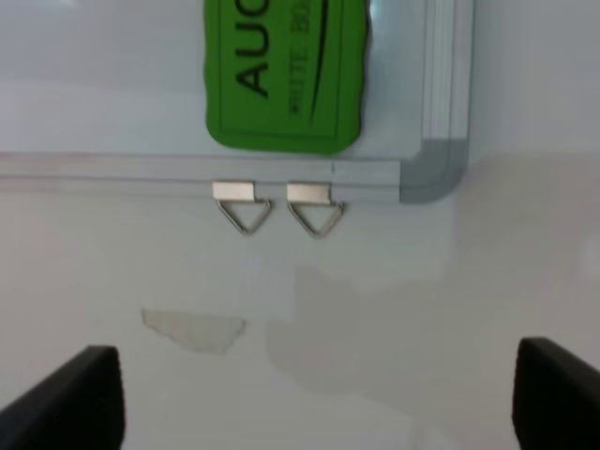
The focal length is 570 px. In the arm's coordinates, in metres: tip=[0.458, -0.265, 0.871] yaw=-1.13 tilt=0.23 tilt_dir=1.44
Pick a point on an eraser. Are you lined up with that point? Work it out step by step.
Eraser: at (284, 65)
Spot straight below the gripper: (358, 206)
Gap right in the picture ≈ -0.030 m
Gap up in the picture ≈ 0.061 m
Picture right, in the arm's axes = (cos(yaw), sin(yaw)) = (cos(-1.13), sin(-1.13)) = (0.427, -0.904)
Picture up, in the arm's axes = (-sin(yaw), cos(yaw)) = (0.904, 0.427)
Move = gap right * picture right + gap up * picture up = -0.030 * (0.427, -0.904) + 0.061 * (0.904, 0.427) = (0.042, 0.053) m
New position = tip + move = (0.458, -0.265) + (0.042, 0.053) = (0.500, -0.212) m
Distance to move = sqrt(0.042^2 + 0.053^2) = 0.068 m
Lined up (within 0.02 m)? 0.068 >= 0.02, so no
